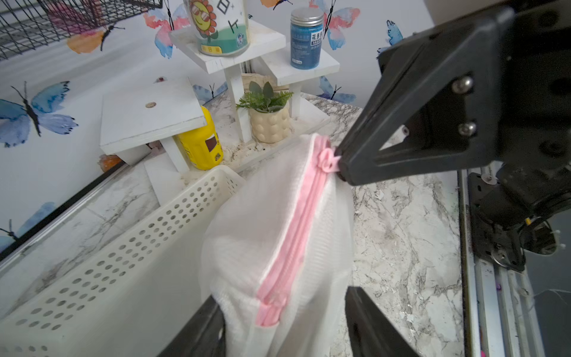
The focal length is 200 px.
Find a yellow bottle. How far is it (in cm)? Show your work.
Pixel: (201, 145)
Endpoints: (184, 148), (216, 132)
Size in pixels = sqrt((216 - 184)**2 + (148 - 132)**2) = 36 px
Actual size ~ 7.0 cm
Depth = focal length * actual size / size in pixels = 200 * 7.0 / 36 = 38.9 cm
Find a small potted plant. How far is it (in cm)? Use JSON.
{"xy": [268, 121], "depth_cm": 45.6}
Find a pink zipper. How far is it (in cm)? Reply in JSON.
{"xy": [296, 228], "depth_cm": 8.6}
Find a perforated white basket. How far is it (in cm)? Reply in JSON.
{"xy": [124, 262], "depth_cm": 30.4}
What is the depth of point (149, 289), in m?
0.32
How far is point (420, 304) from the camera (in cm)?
31.5
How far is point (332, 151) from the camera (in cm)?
10.0
